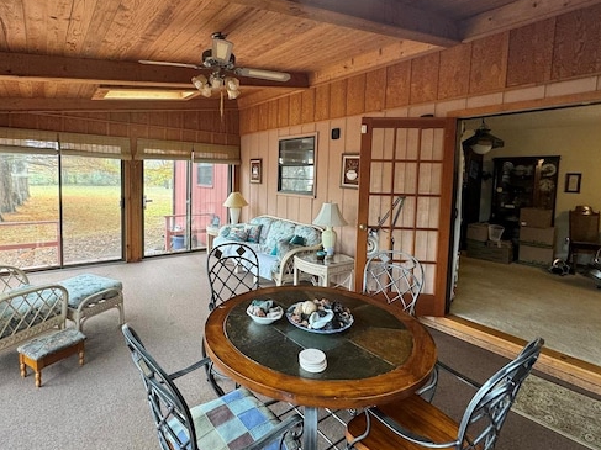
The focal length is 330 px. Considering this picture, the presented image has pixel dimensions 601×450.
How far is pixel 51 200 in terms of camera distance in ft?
16.0

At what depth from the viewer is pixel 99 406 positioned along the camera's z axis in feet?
7.24

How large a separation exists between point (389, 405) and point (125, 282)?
13.3 feet

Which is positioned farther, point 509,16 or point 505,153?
point 505,153

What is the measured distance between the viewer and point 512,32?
2.79m

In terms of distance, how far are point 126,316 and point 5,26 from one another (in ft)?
9.29

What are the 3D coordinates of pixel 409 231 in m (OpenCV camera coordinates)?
(1.17, 0.05, 3.76)

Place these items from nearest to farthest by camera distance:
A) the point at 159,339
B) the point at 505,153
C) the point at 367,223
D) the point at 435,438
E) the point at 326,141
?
the point at 435,438, the point at 159,339, the point at 367,223, the point at 326,141, the point at 505,153

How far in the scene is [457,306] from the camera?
4058 millimetres

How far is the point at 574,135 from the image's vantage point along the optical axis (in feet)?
20.5

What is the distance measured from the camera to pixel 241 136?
6.46 m

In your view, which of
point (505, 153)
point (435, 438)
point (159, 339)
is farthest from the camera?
point (505, 153)

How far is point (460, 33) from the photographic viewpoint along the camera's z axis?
9.76ft

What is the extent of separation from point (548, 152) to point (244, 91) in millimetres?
5818

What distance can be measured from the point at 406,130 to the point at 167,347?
10.6 feet

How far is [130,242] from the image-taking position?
18.3ft

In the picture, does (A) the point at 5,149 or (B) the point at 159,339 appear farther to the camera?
(A) the point at 5,149

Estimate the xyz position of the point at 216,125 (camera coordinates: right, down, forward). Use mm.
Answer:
(-1660, -1971, 6199)

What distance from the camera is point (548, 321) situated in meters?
3.77

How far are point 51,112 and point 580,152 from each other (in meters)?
8.87

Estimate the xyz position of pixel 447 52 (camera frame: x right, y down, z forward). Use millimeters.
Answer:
(1419, -1700, 3218)

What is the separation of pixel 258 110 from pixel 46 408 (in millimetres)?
5052

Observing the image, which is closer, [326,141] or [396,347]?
[396,347]
